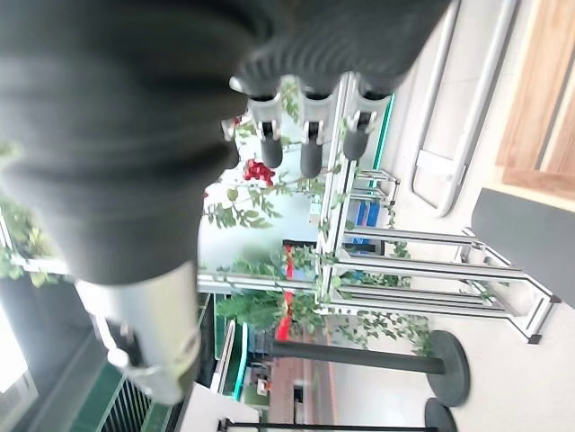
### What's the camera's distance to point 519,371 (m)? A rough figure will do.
I'd estimate 0.92 meters.

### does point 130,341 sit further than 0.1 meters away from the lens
no

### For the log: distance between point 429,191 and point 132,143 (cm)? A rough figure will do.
Roughly 204 centimeters.

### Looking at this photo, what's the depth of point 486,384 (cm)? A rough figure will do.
Around 104 centimeters.

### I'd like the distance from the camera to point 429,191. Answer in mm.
Maybe 1806 millimeters.

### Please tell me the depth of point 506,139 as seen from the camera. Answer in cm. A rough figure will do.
It's 36 centimeters away.

